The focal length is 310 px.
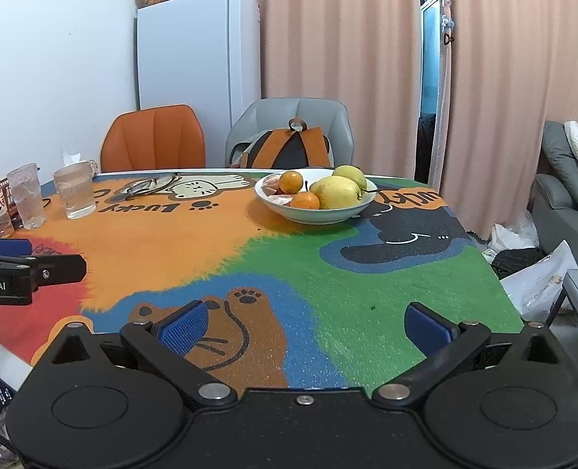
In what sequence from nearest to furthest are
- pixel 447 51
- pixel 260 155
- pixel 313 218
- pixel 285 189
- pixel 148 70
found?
1. pixel 313 218
2. pixel 285 189
3. pixel 260 155
4. pixel 148 70
5. pixel 447 51

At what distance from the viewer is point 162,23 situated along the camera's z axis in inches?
42.42

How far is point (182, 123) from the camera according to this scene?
120.8cm

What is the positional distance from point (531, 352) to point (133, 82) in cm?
163.5

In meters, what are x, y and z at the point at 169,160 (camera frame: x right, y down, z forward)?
(-0.524, -0.322, 1.243)

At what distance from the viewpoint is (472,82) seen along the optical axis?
135.7cm

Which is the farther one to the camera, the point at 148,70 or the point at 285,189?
the point at 148,70

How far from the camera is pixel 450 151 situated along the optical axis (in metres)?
1.58

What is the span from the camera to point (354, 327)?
0.27 metres

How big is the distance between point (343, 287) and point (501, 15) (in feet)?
6.40

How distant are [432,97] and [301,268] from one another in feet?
5.61

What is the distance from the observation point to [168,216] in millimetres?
506

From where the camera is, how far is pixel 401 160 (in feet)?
5.46

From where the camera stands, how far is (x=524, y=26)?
3.616 feet

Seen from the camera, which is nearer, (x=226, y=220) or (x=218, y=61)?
(x=226, y=220)

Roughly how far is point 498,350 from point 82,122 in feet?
4.39

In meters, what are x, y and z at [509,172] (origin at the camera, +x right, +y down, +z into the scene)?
(1.407, -0.395, 1.562)

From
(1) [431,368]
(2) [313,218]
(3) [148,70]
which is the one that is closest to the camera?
(1) [431,368]

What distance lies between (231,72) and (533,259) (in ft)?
6.20

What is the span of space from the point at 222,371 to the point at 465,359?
0.690 ft

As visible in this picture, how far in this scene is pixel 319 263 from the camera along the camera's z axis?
36.9cm

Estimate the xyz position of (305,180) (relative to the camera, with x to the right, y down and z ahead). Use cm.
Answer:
(3.1, -10.3, 57.8)
